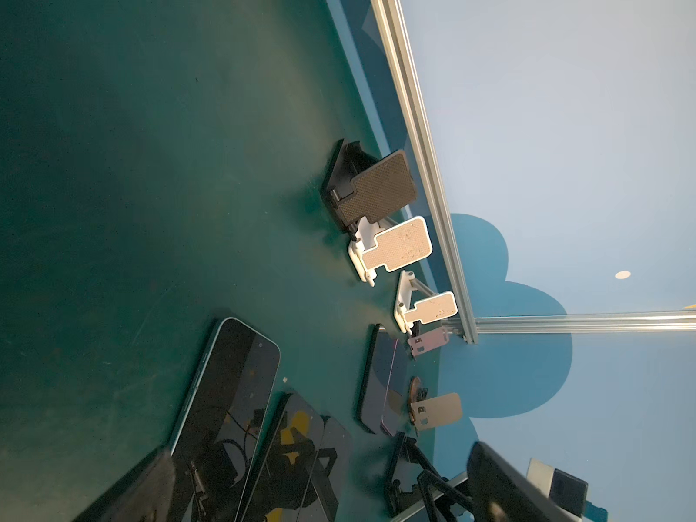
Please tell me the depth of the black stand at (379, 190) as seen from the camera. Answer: I'd say 34.9 cm.
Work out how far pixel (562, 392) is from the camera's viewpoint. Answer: Maybe 76.9 cm.
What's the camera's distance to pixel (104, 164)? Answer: Looks like 15.1 cm.
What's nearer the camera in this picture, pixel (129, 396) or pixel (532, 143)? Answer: Pixel (129, 396) sits closer.
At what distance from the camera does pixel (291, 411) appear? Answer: About 25.8 cm from the camera.
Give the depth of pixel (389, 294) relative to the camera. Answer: 52.7 cm, roughly.
